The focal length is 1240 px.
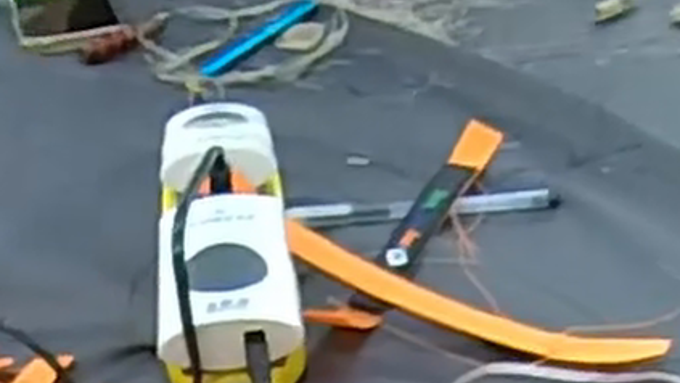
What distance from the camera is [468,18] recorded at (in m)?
0.884

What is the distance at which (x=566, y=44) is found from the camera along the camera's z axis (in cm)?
84.1

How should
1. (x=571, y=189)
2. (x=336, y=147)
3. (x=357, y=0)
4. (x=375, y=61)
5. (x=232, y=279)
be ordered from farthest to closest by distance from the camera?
(x=357, y=0)
(x=375, y=61)
(x=336, y=147)
(x=571, y=189)
(x=232, y=279)

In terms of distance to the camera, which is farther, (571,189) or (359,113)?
(359,113)

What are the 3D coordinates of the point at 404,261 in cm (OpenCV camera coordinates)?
(3.1, 3.3, 60.0)

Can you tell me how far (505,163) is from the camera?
0.676 meters

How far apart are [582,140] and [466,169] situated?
7.8 cm

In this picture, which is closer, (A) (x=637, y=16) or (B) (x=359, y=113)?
(B) (x=359, y=113)

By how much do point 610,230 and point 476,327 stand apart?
12.1 centimetres

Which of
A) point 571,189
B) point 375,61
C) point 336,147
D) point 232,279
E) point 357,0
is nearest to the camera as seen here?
point 232,279

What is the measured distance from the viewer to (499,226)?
2.054ft

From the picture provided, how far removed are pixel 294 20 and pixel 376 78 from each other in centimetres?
11.8

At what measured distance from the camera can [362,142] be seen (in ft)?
2.405

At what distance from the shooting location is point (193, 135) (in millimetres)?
620

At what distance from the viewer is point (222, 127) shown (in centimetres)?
62.3

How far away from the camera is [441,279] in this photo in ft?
1.924

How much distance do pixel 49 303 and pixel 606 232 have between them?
0.272 m

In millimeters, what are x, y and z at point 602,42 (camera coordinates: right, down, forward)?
(175, -100, 840)

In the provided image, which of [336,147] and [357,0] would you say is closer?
[336,147]

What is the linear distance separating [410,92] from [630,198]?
7.18 inches

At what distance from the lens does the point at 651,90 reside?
802mm

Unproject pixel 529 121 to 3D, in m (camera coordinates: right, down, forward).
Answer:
(0.110, -0.041, 0.732)

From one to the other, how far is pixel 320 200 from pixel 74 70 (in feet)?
0.855
